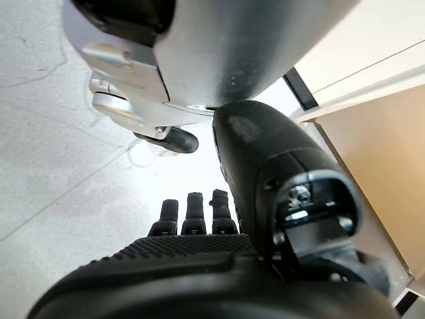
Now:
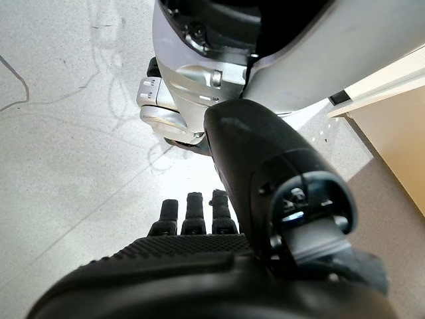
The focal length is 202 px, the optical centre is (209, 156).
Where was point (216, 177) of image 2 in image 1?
[186, 175]
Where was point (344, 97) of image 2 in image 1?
[314, 103]
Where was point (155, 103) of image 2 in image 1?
[108, 90]
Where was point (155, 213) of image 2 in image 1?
[118, 209]
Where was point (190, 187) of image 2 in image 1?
[158, 184]
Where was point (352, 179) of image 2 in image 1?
hidden
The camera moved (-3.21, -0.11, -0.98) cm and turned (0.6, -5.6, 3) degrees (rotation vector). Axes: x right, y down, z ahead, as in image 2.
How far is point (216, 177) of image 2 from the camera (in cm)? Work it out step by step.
Match in image 1: (186, 175)
Lens distortion: small
Corrected for the turn = (186, 175) rotated by (-0.6, 5.6, -3) degrees = (207, 178)
Parallax in x = 207 - 216 = -9 px, too small to triangulate
Depth by eye ≈ 70.3 cm
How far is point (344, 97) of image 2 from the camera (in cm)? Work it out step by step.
Match in image 1: (314, 103)
Lens distortion: small
Corrected for the turn = (314, 103) rotated by (-0.6, 5.6, -3) degrees = (337, 96)
Parallax in x = 337 - 344 = -7 px, too small to triangulate
Depth by eye ≈ 69.1 cm
